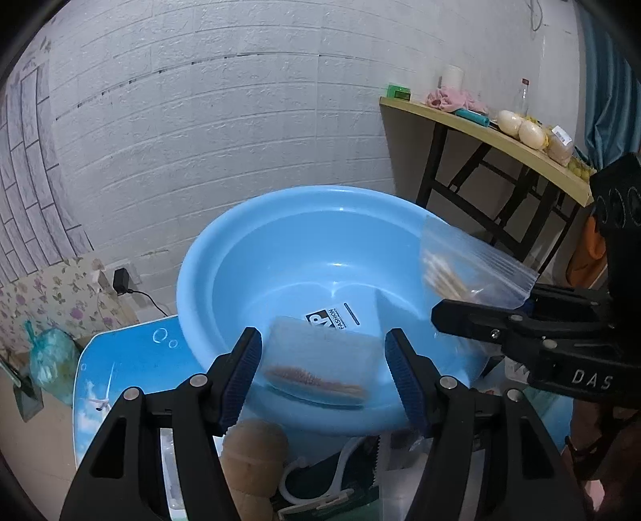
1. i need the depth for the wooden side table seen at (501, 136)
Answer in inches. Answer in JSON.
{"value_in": 12.1}
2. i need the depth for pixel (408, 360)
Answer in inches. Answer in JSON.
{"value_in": 3.5}
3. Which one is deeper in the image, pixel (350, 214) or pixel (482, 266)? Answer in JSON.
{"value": "pixel (350, 214)"}
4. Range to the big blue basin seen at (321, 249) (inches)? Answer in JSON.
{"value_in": 11.4}
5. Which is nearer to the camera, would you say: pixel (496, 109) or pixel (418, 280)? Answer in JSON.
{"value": "pixel (418, 280)"}
